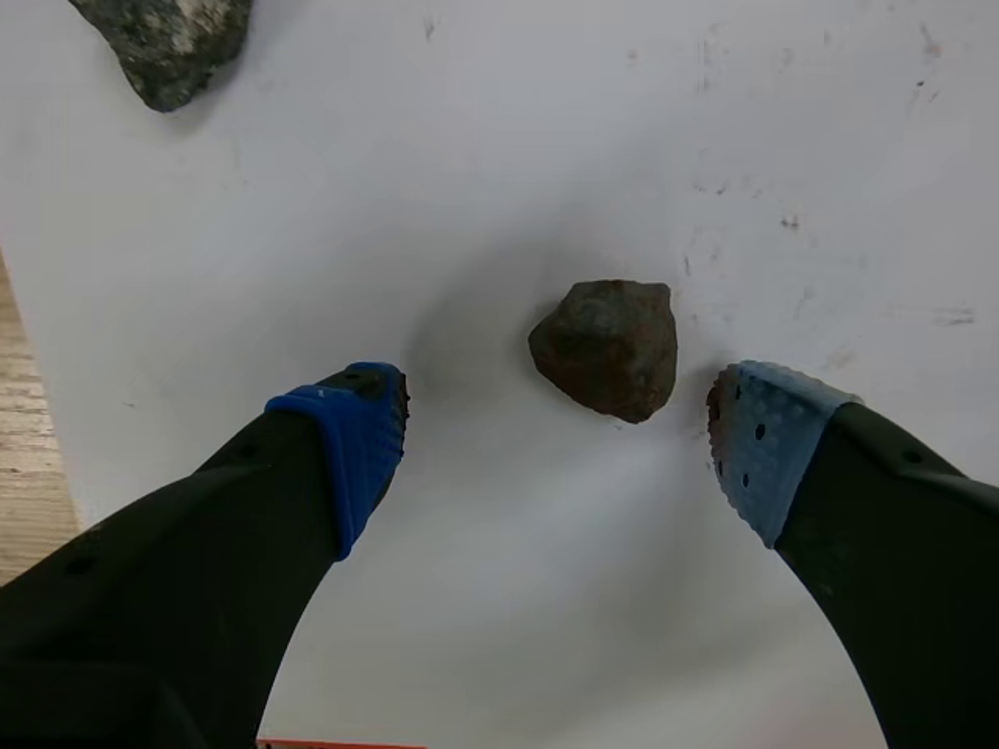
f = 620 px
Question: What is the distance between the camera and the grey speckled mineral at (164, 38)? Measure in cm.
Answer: 8.3 cm.

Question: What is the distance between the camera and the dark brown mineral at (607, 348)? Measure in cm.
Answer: 9.9 cm.

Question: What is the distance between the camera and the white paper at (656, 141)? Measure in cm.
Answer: 10.0 cm.

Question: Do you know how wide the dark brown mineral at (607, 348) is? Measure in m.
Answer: 0.026 m.

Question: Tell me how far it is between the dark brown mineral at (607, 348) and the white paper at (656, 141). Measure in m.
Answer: 0.035 m.

